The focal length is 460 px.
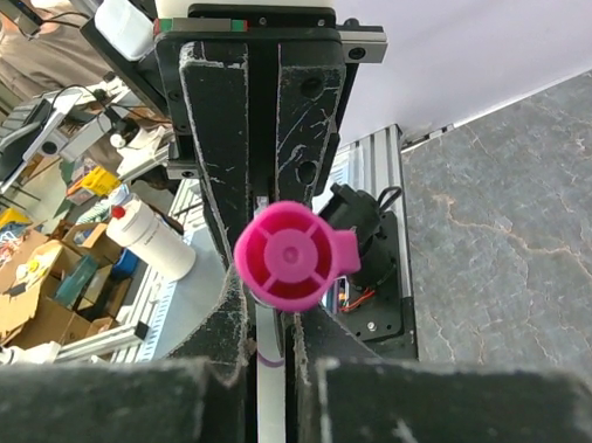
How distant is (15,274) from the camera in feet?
9.203

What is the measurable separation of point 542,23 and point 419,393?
0.771m

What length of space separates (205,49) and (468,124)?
25.06 inches

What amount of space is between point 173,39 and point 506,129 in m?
0.611

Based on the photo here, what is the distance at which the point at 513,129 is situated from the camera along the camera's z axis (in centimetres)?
64.1

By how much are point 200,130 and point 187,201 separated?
38.58 inches

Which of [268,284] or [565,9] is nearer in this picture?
[268,284]

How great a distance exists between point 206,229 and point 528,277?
0.643m

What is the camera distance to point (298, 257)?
0.269 ft

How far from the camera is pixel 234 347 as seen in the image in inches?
3.14

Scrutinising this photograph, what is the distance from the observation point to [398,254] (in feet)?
2.016

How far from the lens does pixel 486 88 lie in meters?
0.739

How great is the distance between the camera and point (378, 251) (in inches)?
22.76

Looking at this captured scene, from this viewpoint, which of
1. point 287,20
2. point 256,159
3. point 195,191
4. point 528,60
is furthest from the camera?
point 195,191

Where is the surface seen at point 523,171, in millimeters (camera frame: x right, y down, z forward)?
(286, -63, 583)

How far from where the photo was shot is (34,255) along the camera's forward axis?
274.2cm

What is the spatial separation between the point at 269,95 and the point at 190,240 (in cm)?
84.2

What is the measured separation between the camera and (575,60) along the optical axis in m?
0.672

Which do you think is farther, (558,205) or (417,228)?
(417,228)

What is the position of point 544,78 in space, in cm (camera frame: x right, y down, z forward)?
(37.5, -21.5, 69.8)

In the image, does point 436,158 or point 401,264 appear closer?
point 401,264

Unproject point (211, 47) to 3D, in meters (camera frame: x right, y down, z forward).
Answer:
(-0.027, -0.055, 0.142)

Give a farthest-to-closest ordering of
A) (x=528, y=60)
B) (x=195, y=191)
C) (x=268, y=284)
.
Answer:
(x=195, y=191), (x=528, y=60), (x=268, y=284)
